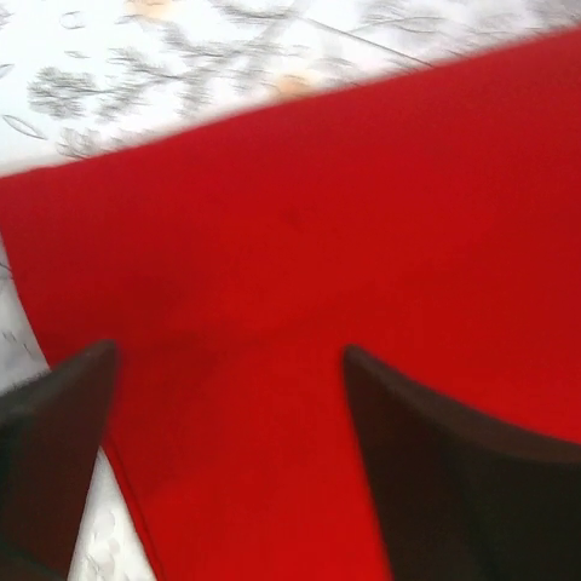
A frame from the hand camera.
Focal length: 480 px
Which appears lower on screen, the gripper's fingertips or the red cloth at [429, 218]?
The gripper's fingertips
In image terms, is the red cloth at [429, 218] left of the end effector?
No
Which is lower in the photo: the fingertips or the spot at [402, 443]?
The spot at [402, 443]
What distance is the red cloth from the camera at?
9.3 inches
